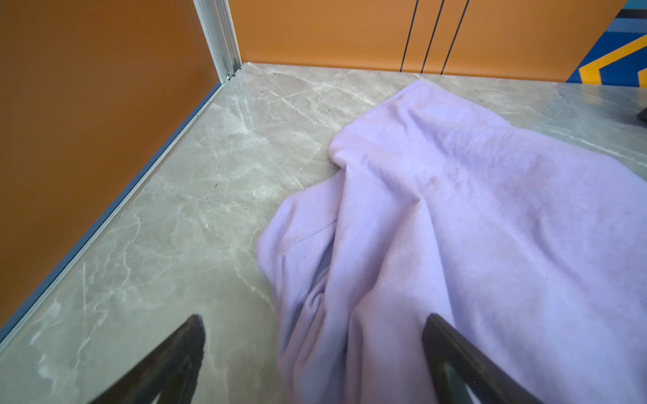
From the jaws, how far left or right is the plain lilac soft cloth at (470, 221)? Right: 114 mm.
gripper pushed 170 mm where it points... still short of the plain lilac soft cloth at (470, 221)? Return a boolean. False
